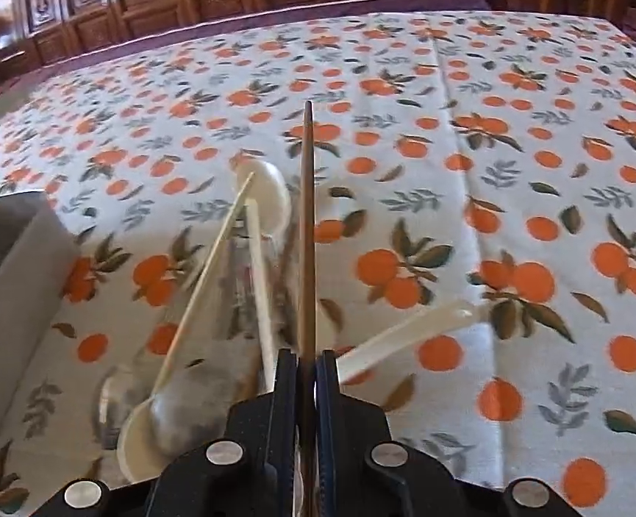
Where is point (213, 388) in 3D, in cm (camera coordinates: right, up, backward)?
(-4.7, -5.9, -19.7)

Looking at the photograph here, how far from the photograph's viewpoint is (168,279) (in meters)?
0.267

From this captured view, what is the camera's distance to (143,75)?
0.578 metres

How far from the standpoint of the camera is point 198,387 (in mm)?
193

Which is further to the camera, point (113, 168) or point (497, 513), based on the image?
point (113, 168)

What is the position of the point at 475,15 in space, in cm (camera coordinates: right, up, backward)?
(22.9, 35.0, -55.9)

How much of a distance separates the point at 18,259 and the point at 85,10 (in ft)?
4.825

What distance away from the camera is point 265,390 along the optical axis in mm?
203

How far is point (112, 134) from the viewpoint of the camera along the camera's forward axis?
17.48 inches

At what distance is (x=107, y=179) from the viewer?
374 mm

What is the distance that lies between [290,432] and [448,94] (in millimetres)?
368

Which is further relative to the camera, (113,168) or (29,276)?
(113,168)

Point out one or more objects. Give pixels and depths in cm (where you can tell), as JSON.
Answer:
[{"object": "dark brown chopstick", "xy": [306, 229]}, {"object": "table", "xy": [603, 199], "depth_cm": 25.6}]

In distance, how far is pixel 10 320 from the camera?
22.1 cm

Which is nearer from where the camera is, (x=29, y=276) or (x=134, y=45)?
(x=29, y=276)

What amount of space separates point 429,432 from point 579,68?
430 mm

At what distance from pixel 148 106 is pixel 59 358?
34.4 centimetres

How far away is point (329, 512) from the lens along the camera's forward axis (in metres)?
0.071
